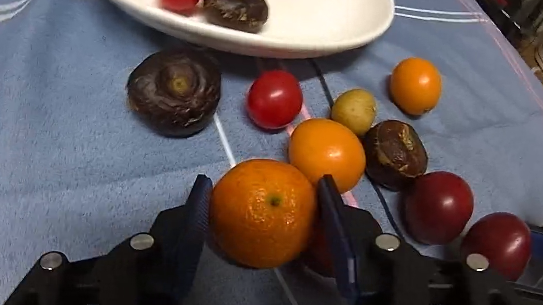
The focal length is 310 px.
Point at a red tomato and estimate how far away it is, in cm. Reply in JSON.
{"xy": [274, 95], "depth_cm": 14.9}
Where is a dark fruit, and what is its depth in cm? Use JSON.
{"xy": [499, 236], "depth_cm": 10.4}
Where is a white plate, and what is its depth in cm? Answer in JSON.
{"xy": [339, 6], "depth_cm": 24.7}
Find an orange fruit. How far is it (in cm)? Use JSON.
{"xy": [263, 213], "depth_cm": 10.4}
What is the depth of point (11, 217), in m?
0.095
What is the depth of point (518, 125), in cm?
24.3
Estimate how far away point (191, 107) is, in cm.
13.8
